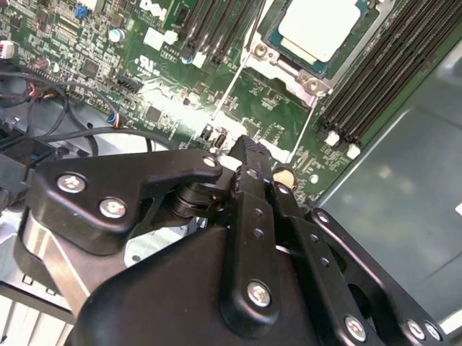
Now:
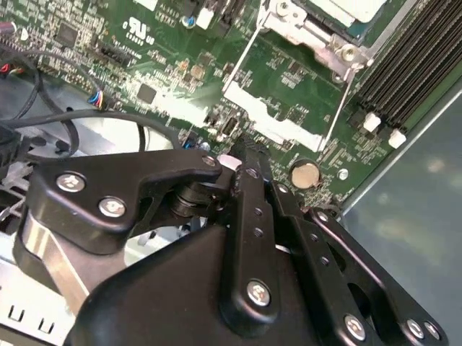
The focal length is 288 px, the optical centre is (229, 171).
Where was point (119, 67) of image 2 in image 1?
[131, 93]
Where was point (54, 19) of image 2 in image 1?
[80, 56]
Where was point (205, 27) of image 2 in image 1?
[200, 65]
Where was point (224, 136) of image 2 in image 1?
[215, 148]
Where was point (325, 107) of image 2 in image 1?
[297, 125]
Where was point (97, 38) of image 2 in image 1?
[114, 71]
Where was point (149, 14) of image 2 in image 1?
[155, 53]
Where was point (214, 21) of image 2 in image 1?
[207, 59]
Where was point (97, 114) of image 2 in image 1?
[113, 130]
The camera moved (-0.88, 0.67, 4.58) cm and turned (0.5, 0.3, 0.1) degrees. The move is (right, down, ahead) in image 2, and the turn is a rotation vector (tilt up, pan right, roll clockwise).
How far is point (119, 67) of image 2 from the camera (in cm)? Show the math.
In image 1: (131, 93)
Lens distortion: small
Without the rotation = (131, 93) rotated by (-0.5, -0.3, -0.1) degrees = (129, 96)
Shift in y = 96 - 67 = 29 px
Pixels from centre = 96 - 171 = -75 px
Depth = (focal length · move down - pixels from centre · move ahead) / shift = (288 · 0.67 - (-75) · 4.58) / 29 = (192.96 - (-343.5)) / 29 = 536.46 / 29 = 18.5 cm
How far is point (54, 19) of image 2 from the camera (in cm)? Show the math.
In image 1: (80, 56)
Lens distortion: small
Without the rotation = (80, 56) rotated by (-0.5, -0.3, -0.1) degrees = (78, 59)
Shift in y = 59 - 19 = 40 px
Pixels from centre = 59 - 171 = -112 px
Depth = (focal length · move down - pixels from centre · move ahead) / shift = (288 · 0.67 - (-112) · 4.58) / 40 = (192.96 - (-512.96)) / 40 = 705.92 / 40 = 17.6 cm
